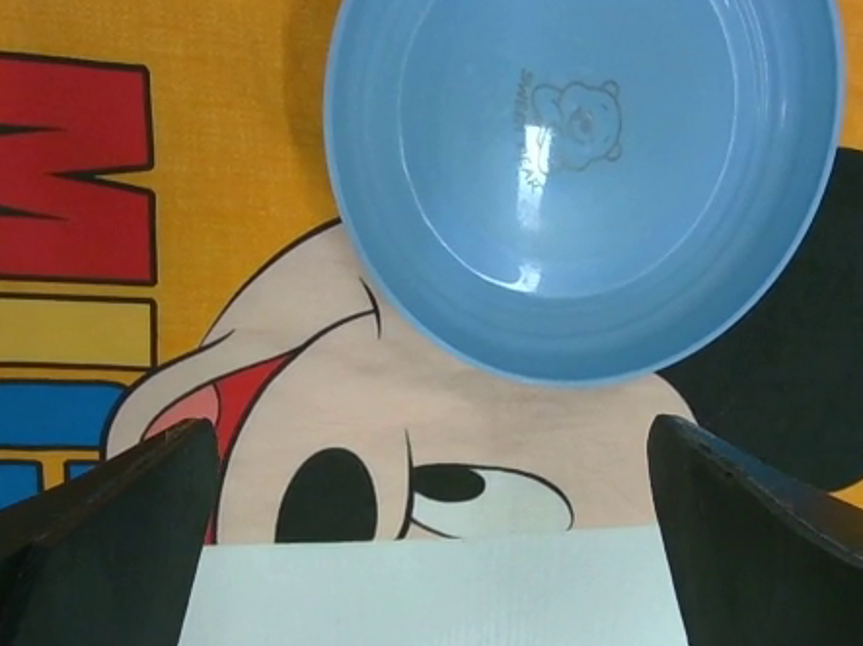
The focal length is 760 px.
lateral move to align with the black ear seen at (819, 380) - 181 mm right
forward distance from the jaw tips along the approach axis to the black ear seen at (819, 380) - 131 mm
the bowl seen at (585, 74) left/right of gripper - Right
